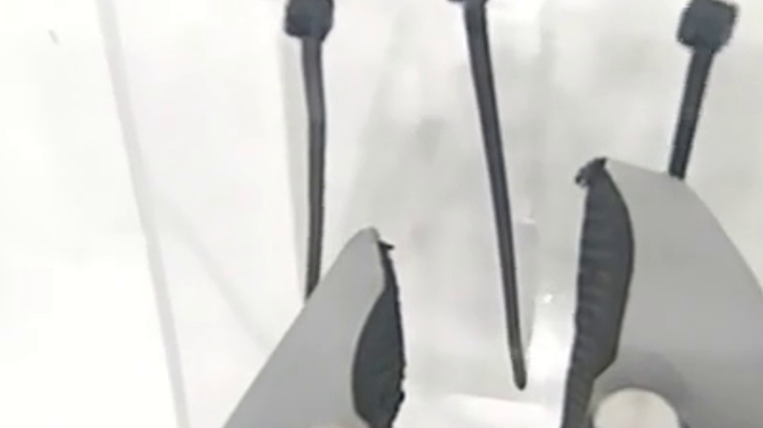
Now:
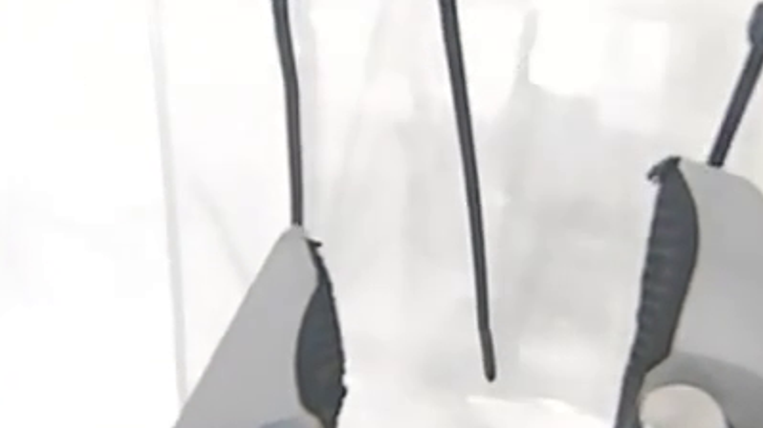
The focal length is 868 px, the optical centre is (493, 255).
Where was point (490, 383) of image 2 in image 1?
[521, 392]
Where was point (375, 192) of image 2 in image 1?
[380, 196]
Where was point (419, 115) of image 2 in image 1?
[427, 110]
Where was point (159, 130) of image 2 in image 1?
[128, 135]
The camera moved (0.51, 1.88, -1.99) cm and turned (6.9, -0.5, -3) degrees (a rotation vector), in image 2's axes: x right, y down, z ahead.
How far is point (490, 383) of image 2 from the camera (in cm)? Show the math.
Match in image 1: (521, 392)
Lens distortion: small
Corrected for the turn = (521, 392) rotated by (-6.9, 0.5, 3) degrees = (519, 503)
Disparity in y = 503 - 383 = 120 px
Pixels from centre = 503 - 255 = 248 px
Depth = (focal length * move down - pixels from centre * move ahead) / disparity = (868 * 1.88 - 248 * (-1.99)) / 120 = (1631.84 - (-493.52)) / 120 = 2125.36 / 120 = 17.7 cm
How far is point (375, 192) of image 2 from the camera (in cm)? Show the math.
Match in image 1: (380, 196)
Lens distortion: small
Corrected for the turn = (380, 196) rotated by (-6.9, 0.5, 3) degrees = (388, 295)
Disparity in y = 295 - 192 = 103 px
Pixels from centre = 295 - 255 = 40 px
Depth = (focal length * move down - pixels from centre * move ahead) / disparity = (868 * 1.88 - 40 * (-1.99)) / 103 = (1631.84 - (-79.6)) / 103 = 1711.44 / 103 = 16.6 cm
